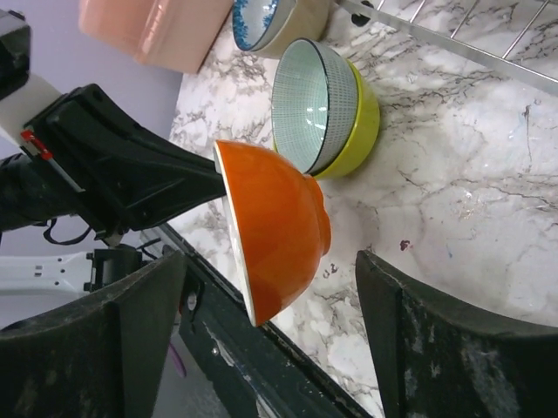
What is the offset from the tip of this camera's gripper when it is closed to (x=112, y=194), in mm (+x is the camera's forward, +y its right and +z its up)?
(87, -112, 31)

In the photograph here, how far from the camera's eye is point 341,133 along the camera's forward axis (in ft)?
0.84

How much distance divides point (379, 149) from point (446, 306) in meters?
0.24

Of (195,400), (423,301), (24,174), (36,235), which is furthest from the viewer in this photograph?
(36,235)

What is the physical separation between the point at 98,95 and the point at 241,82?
13.02 inches

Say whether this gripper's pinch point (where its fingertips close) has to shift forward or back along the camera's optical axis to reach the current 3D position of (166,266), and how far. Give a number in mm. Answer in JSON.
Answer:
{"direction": "back", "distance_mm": 23}

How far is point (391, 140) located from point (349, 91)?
6.9cm

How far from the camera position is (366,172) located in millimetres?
313

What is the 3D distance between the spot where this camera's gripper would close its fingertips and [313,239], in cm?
4.1

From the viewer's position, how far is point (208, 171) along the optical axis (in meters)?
0.25

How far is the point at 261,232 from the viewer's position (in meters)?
0.16

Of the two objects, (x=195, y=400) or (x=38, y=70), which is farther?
(x=38, y=70)

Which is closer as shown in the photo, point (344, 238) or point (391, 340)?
point (391, 340)

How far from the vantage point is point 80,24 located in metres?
0.55

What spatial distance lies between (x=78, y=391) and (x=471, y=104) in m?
0.28

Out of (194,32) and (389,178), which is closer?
(389,178)

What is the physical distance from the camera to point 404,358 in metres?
0.09

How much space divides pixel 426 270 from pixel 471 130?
10.6 centimetres

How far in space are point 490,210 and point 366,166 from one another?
0.12m

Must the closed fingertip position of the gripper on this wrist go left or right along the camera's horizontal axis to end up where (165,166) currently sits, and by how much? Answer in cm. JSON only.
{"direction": "left", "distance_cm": 7.5}

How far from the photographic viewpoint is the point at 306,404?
32.9 cm

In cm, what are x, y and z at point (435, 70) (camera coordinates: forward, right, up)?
(27.0, 12.3, 11.3)

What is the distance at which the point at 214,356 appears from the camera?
0.48m

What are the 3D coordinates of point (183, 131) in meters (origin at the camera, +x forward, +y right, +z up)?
(0.713, -0.205, 0.168)

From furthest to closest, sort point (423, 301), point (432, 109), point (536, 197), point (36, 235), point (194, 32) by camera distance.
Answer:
point (36, 235)
point (194, 32)
point (432, 109)
point (536, 197)
point (423, 301)

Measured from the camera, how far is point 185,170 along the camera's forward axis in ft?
0.79

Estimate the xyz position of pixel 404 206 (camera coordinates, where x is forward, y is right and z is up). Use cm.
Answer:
(27.6, 10.0, 0.4)
